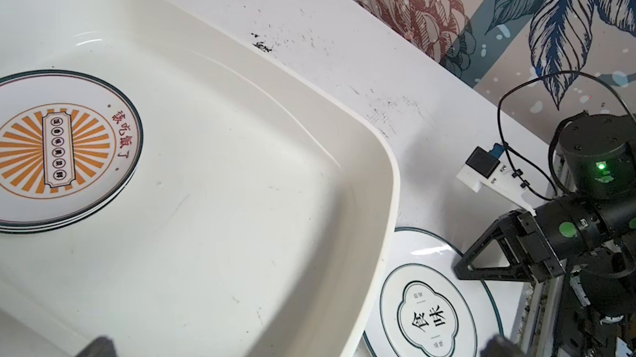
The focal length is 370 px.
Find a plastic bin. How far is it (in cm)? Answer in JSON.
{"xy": [229, 246], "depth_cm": 39.7}
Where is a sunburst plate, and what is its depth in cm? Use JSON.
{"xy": [34, 152], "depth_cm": 37.9}
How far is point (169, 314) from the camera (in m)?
0.345
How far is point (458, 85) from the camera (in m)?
0.710
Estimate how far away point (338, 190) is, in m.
0.477
